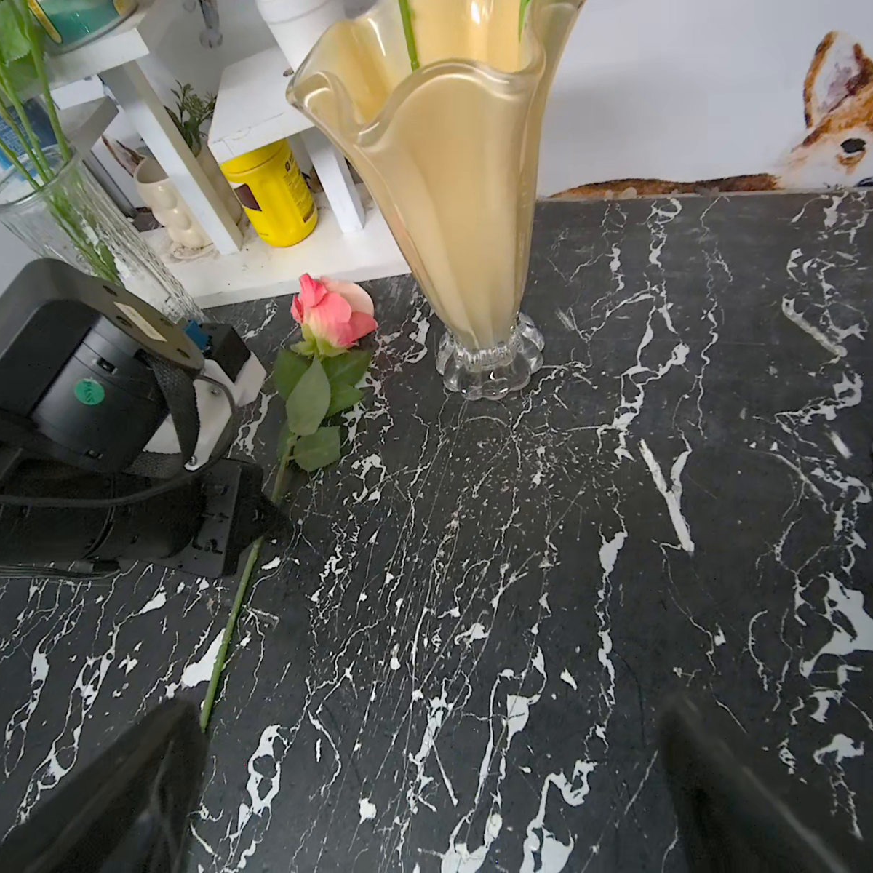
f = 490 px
If the camera faces along -z, as in OpenGL, which would have the larger z coordinate, the pink rose stem located at (279,480) or the creamy-yellow vase located at (434,129)? The creamy-yellow vase.
Reading this image like a line of English text, which would you reach first, the pink rose stem located at (279,480) or the creamy-yellow vase located at (434,129)? The pink rose stem.
If a portrait-mode effect kept the foreground crisp and blurred the background, which of the creamy-yellow vase located at (434,129) or the pink rose stem located at (279,480) would end up sharper? The creamy-yellow vase.
If the photo were flipped upside down, which of the pink rose stem located at (279,480) or the creamy-yellow vase located at (434,129) would end up nearer the top edge? The pink rose stem.
Horizontally speaking, is the pink rose stem located at (279,480) between the creamy-yellow vase located at (434,129) and the left edge of the image? Yes.
